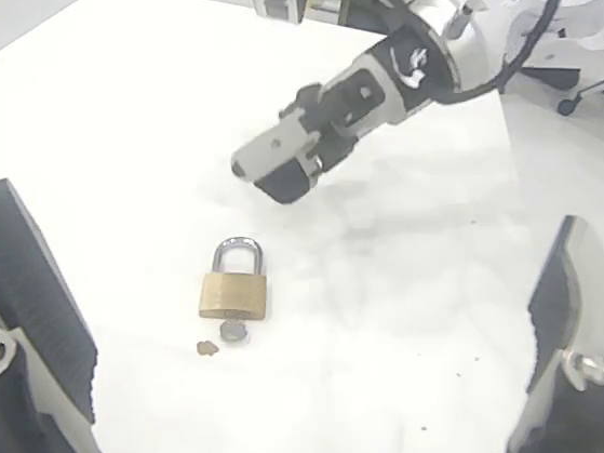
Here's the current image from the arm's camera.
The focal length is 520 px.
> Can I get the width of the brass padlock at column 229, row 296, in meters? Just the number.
0.042
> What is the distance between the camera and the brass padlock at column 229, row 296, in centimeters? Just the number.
35.4
